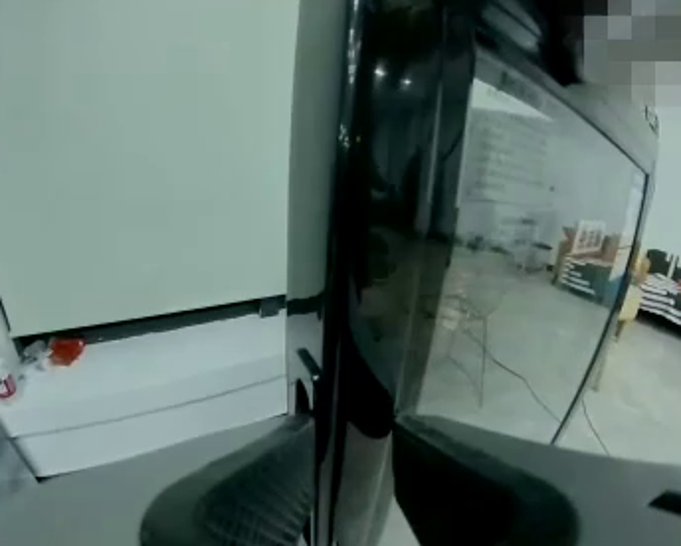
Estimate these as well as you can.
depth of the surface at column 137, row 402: 77.6cm
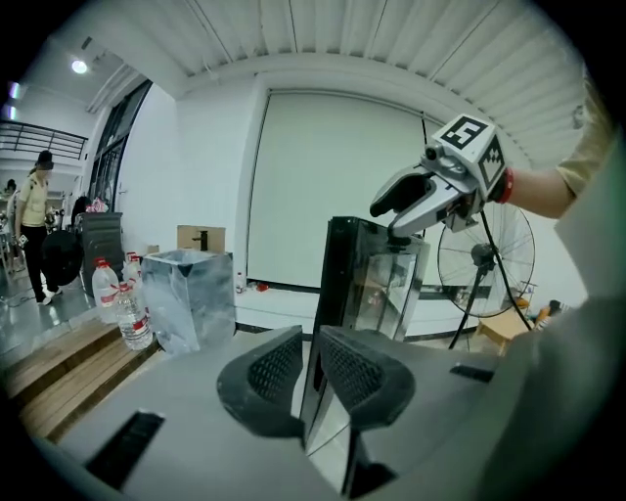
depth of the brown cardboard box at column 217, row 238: 115.8cm
